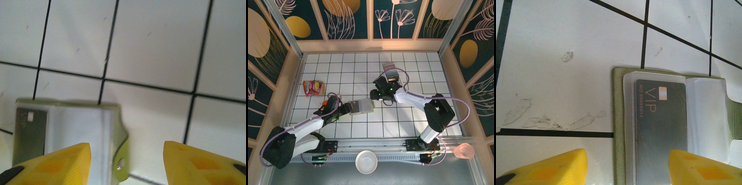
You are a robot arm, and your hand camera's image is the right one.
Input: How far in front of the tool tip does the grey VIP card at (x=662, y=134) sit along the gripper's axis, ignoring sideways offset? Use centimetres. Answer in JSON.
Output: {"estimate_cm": 3.6}
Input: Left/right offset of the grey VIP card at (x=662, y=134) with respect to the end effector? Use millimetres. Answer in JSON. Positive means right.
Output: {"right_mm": 29}
